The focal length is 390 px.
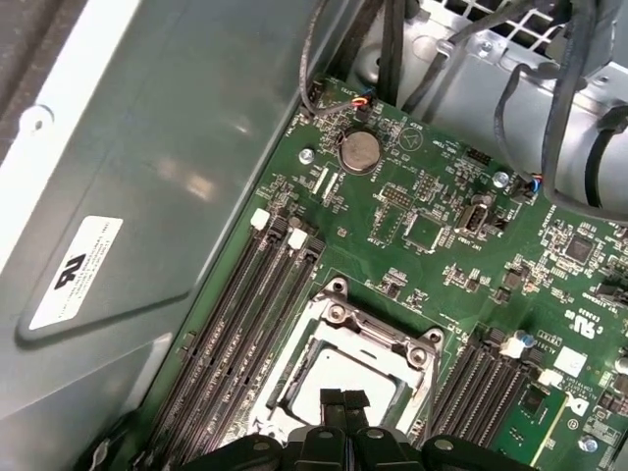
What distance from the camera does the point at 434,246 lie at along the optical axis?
0.200m

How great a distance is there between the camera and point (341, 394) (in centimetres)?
13.8

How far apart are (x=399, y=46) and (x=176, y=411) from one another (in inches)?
9.06

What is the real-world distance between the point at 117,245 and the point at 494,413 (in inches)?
7.45

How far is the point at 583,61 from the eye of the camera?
128 mm

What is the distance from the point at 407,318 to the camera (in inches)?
7.88

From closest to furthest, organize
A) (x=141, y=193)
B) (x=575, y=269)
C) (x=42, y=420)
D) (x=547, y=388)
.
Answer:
(x=141, y=193), (x=42, y=420), (x=547, y=388), (x=575, y=269)

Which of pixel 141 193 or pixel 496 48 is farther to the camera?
pixel 496 48

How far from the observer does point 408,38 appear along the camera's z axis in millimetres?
221

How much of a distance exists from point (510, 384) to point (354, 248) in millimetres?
103

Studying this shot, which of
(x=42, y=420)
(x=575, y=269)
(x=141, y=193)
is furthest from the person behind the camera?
(x=575, y=269)

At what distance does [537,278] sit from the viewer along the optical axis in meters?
0.198

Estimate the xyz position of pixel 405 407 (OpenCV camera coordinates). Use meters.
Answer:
(0.047, 0.085, 0.197)

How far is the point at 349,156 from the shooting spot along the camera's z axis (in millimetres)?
197

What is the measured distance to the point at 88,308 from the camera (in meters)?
0.110

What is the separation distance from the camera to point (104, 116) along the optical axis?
0.256 ft

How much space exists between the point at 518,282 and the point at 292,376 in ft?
0.408

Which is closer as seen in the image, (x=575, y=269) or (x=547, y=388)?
(x=547, y=388)

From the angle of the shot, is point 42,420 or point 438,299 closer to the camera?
point 42,420

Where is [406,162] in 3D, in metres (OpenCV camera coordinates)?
(0.048, -0.041, 0.202)

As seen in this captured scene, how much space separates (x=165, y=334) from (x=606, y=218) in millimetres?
225

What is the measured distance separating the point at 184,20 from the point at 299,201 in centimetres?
12.2

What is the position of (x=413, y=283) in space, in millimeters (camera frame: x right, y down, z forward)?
(51, 22, 200)
